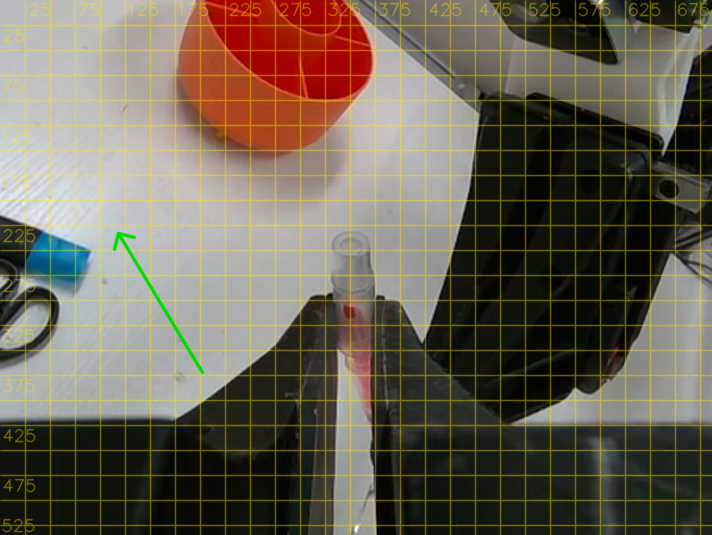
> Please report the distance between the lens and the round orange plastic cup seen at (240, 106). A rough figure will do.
I'd say 479 millimetres.
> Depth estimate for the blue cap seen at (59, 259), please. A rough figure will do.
Depth: 409 millimetres.
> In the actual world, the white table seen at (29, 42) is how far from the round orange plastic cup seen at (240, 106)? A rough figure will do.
My estimate is 169 millimetres.
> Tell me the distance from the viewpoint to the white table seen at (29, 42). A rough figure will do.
480 millimetres.
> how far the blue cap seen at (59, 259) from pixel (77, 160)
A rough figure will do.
Close to 89 millimetres.
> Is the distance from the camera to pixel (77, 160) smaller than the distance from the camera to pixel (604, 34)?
no
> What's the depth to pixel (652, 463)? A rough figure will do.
Looks like 32 millimetres.
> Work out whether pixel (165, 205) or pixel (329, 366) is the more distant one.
Pixel (165, 205), it's more distant.
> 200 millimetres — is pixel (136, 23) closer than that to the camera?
no
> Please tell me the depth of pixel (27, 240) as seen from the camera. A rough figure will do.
Looks like 403 millimetres.
